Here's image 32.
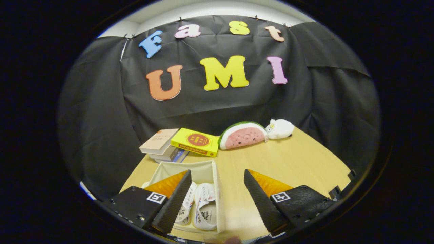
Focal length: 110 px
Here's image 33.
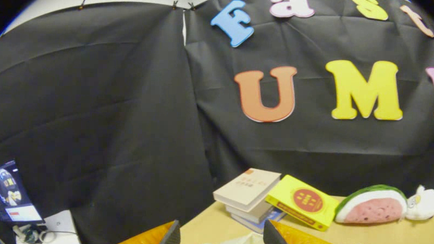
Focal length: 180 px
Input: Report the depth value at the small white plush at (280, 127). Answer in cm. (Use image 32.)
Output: 60.1 centimeters
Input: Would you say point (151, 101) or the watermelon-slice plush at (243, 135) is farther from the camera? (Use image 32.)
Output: point (151, 101)
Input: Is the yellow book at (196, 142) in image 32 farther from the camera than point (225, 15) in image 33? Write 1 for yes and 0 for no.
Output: 0
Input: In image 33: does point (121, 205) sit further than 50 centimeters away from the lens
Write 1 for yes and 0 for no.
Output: 1
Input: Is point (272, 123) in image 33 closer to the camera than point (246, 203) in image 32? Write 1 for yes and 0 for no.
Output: 0
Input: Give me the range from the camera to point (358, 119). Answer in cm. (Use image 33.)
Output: 59.8 centimeters
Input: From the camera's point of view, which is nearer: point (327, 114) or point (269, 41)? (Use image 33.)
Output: point (327, 114)
